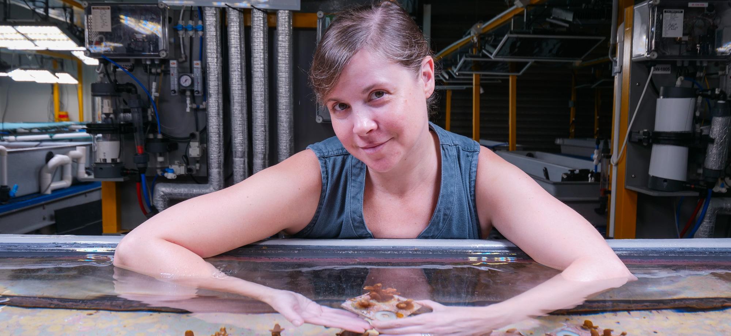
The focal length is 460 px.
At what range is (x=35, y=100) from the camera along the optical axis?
915cm

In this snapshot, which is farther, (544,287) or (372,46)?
(372,46)

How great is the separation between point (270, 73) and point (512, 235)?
2.43 metres

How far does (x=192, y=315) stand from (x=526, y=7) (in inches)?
125

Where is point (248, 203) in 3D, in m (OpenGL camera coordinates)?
(-0.29, -0.09, -1.14)

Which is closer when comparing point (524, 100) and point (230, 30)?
point (230, 30)

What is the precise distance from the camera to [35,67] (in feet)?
26.8

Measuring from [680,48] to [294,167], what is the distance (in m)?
2.53

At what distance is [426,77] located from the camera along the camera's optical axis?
1.22m

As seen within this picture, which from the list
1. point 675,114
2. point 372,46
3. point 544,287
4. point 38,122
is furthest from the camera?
point 38,122

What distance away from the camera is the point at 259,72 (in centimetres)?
290

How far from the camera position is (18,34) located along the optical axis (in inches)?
243

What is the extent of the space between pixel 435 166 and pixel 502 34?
344 centimetres

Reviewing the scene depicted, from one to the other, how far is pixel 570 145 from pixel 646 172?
133 inches

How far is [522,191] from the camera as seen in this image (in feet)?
3.81

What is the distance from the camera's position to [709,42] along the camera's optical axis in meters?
2.65

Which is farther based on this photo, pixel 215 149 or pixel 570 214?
pixel 215 149

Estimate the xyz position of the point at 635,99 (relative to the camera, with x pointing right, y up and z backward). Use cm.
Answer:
(164, 42, -282)

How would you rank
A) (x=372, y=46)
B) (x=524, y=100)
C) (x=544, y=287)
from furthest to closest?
(x=524, y=100) → (x=372, y=46) → (x=544, y=287)

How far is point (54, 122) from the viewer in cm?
779

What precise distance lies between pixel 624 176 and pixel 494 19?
1782mm

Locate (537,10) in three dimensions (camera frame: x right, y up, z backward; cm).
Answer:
(129, 118, -346)

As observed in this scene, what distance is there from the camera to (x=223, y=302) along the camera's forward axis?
2.70ft
